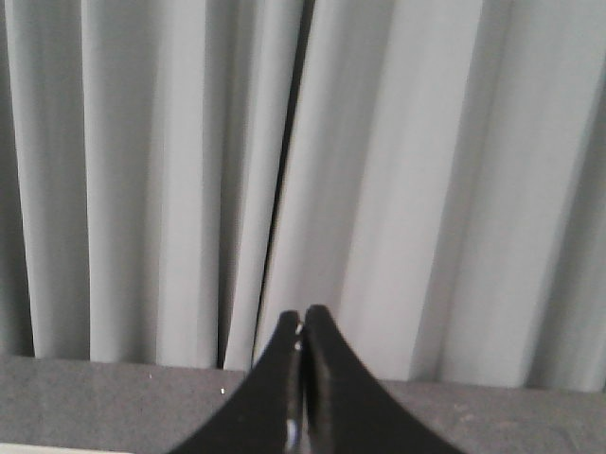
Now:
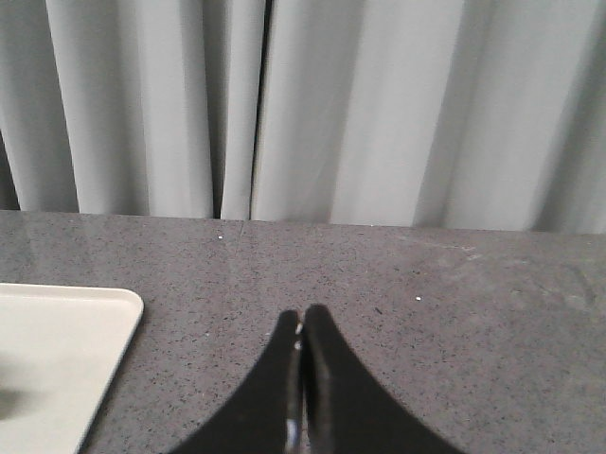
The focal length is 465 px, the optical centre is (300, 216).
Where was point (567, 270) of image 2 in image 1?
[556, 434]
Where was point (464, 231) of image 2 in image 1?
[457, 386]
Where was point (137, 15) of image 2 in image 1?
[164, 192]
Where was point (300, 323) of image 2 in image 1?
on the gripper
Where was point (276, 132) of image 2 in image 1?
[279, 291]
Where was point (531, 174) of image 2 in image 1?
[516, 334]
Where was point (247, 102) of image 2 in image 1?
[254, 265]
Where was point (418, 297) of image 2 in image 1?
out of view
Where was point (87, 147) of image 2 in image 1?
[106, 300]
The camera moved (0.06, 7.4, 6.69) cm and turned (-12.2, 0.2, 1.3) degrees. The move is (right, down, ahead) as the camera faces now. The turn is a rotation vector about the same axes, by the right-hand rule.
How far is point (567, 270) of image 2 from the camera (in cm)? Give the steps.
Same point in image 1: (556, 434)
Lens distortion: small
Corrected for the turn = (556, 434) rotated by (12.2, -0.2, -1.3) degrees = (540, 317)
Shift in y = 317 − 270 = 47 px
Pixels from centre = 317 − 216 = 101 px
Depth = (focal length × move down − pixels from centre × move ahead) / shift = (465 × 7.4 − 101 × 6.69) / 47 = (3441 − 675.69) / 47 = 2765.31 / 47 = 58.8 cm
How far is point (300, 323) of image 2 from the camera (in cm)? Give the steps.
Same point in image 1: it moves with the camera, so can't triangulate
Estimated depth ≈ 10.4 cm
